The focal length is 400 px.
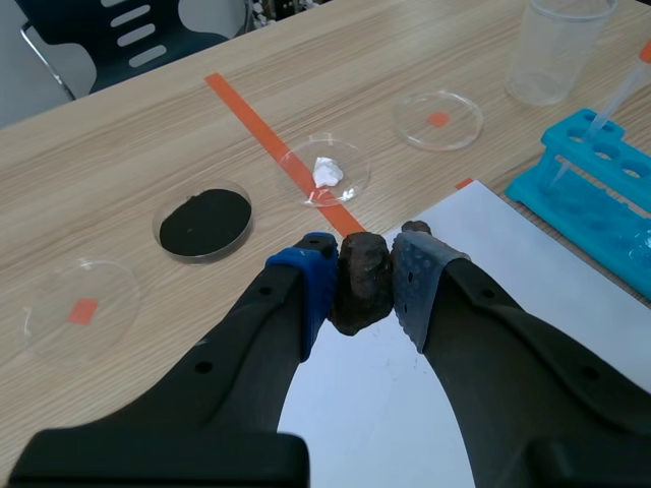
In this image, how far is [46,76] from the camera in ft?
4.059

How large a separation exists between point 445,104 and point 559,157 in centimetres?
16.1

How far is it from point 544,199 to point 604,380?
0.989 ft

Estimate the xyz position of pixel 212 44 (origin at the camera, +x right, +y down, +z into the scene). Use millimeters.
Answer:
(-328, -582, 1113)

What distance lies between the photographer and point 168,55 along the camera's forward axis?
1.098 metres

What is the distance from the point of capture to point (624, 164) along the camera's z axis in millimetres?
278

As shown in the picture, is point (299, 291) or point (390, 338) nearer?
point (299, 291)

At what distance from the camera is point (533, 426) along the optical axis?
3.06 inches

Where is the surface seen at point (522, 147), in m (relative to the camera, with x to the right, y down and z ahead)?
(0.190, -0.102, 0.391)

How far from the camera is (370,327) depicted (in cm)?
29.4

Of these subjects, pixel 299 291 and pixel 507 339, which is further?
pixel 299 291

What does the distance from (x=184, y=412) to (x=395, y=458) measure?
0.700 ft

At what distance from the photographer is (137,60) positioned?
3.550 feet

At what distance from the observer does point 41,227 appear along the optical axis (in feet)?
1.214

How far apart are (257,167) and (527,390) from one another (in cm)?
35.4

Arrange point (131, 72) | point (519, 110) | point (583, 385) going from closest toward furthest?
point (583, 385) → point (519, 110) → point (131, 72)

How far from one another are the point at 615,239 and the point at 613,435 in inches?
11.97

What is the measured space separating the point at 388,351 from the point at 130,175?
12.13 inches

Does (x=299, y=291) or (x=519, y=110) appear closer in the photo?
(x=299, y=291)

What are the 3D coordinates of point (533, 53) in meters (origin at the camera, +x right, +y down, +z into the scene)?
(0.201, -0.195, 0.389)

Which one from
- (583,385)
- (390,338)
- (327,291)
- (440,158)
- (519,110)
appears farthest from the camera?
(519,110)

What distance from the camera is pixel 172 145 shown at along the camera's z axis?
0.424 m

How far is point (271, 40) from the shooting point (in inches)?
21.07
